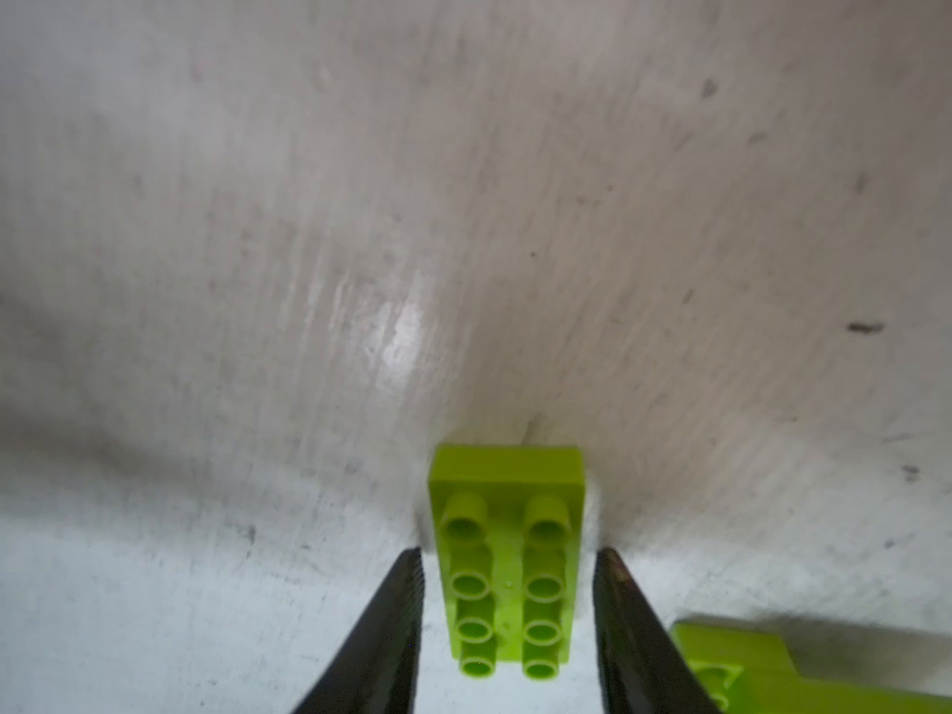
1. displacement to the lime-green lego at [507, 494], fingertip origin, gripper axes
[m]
0.001 to the left, then 0.027 up, then 0.003 back
